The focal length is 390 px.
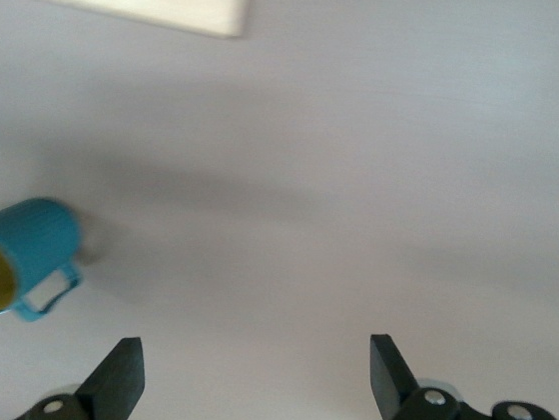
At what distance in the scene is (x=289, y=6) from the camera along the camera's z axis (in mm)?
330

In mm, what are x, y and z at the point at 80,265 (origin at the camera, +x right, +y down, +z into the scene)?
(-222, 62, 432)

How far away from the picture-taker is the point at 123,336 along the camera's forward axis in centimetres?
45.8

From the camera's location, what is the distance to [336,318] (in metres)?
0.424

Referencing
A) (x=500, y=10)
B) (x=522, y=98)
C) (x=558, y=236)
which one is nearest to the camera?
(x=500, y=10)

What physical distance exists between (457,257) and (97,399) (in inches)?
14.17

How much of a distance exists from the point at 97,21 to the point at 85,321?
1.077ft

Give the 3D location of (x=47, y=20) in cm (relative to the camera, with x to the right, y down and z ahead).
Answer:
(-21.4, -17.4, 35.0)

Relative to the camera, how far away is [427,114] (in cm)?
34.8

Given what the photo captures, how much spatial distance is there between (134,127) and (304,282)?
0.235 m

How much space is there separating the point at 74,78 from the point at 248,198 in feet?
0.663

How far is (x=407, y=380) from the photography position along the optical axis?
11.6 centimetres

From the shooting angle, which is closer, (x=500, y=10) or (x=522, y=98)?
(x=500, y=10)

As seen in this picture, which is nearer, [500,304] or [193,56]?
[193,56]

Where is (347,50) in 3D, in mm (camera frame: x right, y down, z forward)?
(60, -141, 337)

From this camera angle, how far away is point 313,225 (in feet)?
1.288

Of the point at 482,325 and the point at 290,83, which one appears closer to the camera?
the point at 290,83

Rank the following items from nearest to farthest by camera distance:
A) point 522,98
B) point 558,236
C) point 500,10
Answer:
point 500,10, point 522,98, point 558,236

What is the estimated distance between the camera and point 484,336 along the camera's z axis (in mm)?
415

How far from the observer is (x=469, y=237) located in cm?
38.1

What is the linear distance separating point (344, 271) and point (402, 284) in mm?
62

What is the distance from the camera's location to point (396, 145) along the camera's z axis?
0.359m

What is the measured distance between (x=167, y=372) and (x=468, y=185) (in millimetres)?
399
